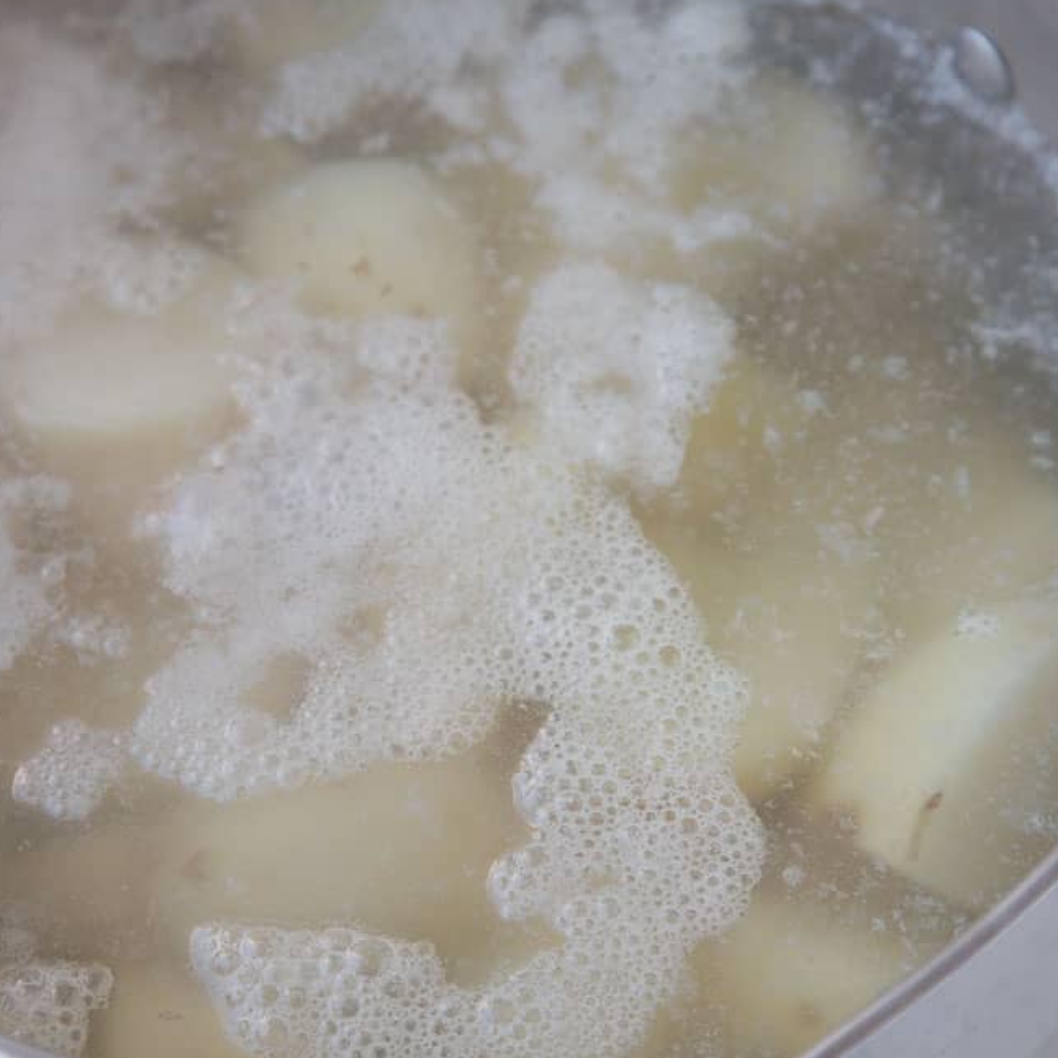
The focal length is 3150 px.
- Estimate depth: pixel (81, 79). I need it in centimeters.
= 53.9
- Estimate depth: pixel (562, 249). I need it in centimeters.
= 51.2
- Estimate depth: the pale yellow potato at (349, 855). I need it in centimeters.
= 44.5
- Estimate depth: pixel (49, 531). I need it in centimeters.
= 48.1
- Estimate depth: pixel (195, 814). I need it in centimeters.
= 45.0
